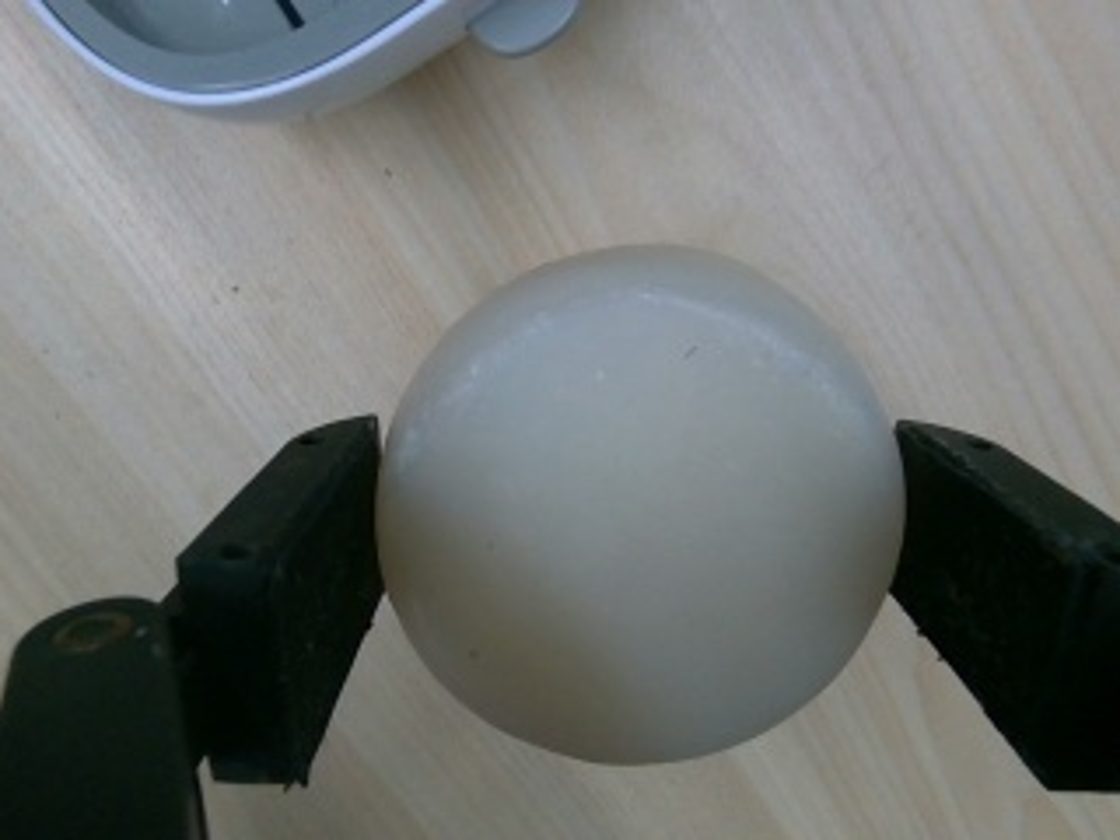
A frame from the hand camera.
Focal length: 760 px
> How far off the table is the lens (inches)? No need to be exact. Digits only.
7
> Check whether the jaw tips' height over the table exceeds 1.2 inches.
yes
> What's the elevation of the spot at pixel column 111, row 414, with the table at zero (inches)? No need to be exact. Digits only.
0
